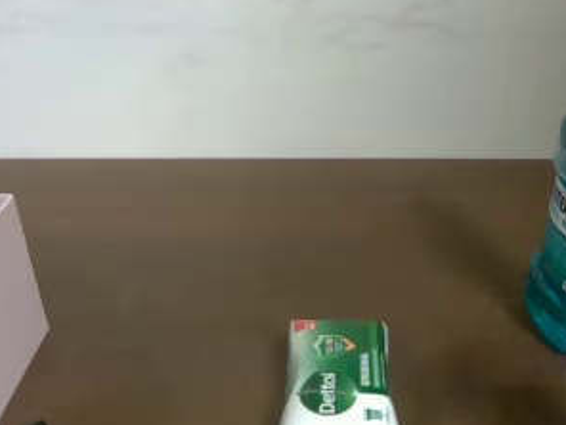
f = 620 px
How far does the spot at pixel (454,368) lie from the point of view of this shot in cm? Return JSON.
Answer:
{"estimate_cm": 35.3}
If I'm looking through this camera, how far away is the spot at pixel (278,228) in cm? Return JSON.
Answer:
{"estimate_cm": 50.7}
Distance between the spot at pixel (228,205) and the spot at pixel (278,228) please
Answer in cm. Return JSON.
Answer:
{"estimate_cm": 5.9}
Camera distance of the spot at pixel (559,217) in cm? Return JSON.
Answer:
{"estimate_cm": 35.7}
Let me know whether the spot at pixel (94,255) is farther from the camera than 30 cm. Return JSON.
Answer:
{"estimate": true}
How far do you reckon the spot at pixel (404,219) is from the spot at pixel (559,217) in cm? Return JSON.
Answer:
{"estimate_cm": 17.2}
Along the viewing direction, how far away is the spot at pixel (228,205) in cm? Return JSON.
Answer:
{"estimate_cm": 54.4}
